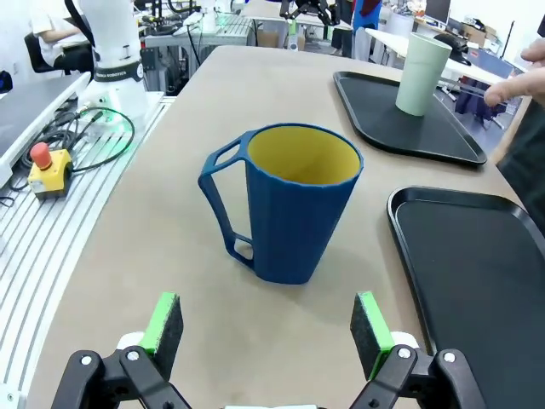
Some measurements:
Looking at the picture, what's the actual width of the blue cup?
0.100 m
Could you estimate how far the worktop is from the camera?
0.305 m
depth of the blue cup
0.187 m
